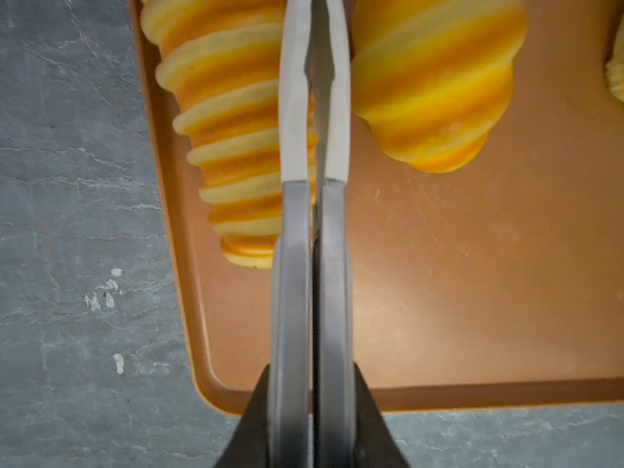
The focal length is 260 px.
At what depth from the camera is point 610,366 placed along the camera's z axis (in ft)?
0.683

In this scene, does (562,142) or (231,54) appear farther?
(562,142)

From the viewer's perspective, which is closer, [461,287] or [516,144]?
[516,144]

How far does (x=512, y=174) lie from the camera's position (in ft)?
0.509

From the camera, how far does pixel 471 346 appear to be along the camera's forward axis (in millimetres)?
194

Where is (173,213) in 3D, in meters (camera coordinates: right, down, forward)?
(-0.078, -0.011, 0.146)

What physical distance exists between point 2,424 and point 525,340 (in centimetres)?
39.9

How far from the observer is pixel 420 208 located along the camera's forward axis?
0.158 m

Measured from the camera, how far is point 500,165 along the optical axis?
15.3 centimetres

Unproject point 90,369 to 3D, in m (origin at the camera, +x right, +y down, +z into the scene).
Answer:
(-0.161, 0.092, 0.187)

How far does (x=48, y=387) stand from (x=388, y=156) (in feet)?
0.924

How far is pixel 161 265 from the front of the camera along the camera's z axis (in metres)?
0.165

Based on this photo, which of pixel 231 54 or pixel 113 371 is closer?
pixel 231 54

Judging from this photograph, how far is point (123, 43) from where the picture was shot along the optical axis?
12.7cm

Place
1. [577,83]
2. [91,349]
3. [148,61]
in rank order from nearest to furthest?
[148,61], [577,83], [91,349]

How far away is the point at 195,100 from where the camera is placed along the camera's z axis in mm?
104

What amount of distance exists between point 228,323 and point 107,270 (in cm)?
8.3

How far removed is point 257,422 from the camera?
0.215ft

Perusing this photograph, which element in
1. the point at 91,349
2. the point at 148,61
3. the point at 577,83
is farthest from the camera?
the point at 91,349

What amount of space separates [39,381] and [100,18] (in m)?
0.230

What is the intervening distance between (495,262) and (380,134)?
4.48 inches

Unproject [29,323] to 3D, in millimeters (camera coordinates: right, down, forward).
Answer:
(-191, 57, 173)

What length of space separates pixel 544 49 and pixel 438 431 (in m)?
0.259
